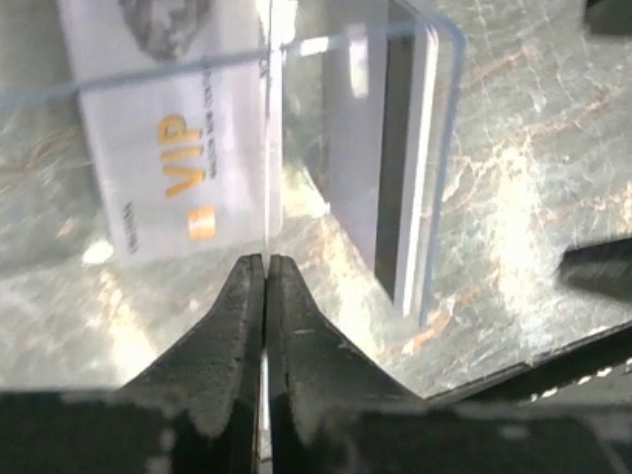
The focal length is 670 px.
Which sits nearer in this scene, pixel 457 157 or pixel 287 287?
pixel 287 287

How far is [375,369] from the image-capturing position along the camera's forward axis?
86mm

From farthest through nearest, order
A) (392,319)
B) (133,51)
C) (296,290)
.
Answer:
(392,319), (133,51), (296,290)

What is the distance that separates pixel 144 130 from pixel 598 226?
0.203 m

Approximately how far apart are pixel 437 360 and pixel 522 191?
0.093m

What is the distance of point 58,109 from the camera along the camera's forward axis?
180 mm

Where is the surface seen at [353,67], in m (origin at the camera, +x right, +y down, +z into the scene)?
(0.010, -0.045, 0.175)

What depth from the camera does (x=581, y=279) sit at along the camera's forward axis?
5.32 inches

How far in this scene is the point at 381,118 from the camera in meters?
0.172

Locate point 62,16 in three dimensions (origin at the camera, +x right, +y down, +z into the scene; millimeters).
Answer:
(-65, -57, 165)

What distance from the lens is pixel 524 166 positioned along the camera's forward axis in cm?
25.7

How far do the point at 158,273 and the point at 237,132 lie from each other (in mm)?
62

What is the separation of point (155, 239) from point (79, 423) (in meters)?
0.190

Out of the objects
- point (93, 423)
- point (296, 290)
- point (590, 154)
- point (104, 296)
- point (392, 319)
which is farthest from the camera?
point (392, 319)

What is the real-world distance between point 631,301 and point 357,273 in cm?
13.6

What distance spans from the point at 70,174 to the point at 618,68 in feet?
0.631

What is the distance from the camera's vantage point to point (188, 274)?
0.767ft

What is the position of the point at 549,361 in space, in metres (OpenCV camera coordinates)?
(0.118, 0.063, 0.354)

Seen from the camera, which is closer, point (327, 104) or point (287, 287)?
point (287, 287)

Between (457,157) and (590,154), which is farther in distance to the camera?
(590,154)

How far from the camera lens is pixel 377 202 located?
18.9cm

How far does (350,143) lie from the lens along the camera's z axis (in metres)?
0.195

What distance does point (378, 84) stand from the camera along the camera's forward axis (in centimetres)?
16.7
